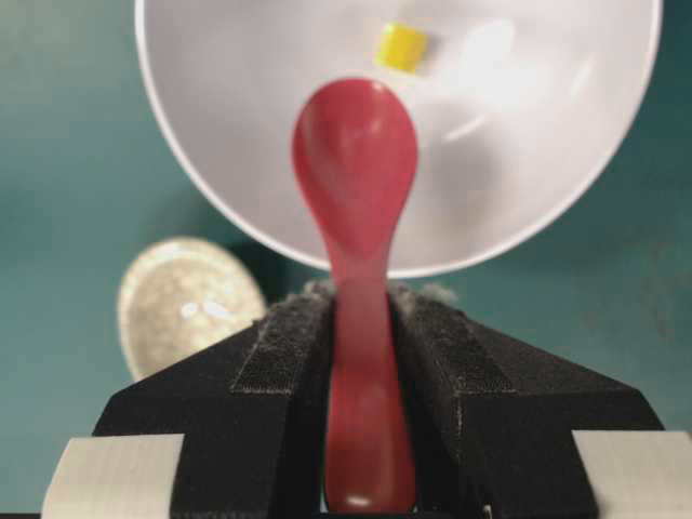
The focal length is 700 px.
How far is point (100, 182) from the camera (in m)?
0.315
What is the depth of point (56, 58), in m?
0.307
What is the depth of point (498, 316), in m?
0.286
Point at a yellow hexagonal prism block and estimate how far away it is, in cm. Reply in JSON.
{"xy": [401, 45], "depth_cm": 25.0}
